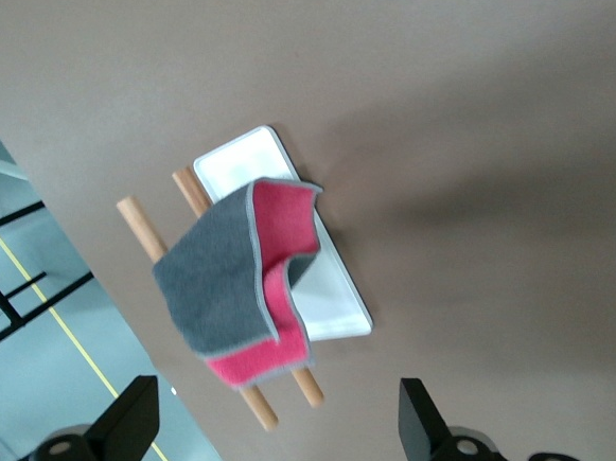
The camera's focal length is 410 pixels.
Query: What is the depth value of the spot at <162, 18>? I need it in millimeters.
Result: 368 millimeters.
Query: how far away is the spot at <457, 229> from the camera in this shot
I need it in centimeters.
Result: I'd estimate 35.2 centimeters.
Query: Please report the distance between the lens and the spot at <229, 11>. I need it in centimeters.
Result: I'd say 34.0 centimeters.
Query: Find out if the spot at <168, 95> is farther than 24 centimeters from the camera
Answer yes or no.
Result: yes
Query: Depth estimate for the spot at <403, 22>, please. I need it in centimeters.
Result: The depth is 29.3 centimeters.
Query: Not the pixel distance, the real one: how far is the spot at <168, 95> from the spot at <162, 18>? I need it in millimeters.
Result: roughly 70 millimeters
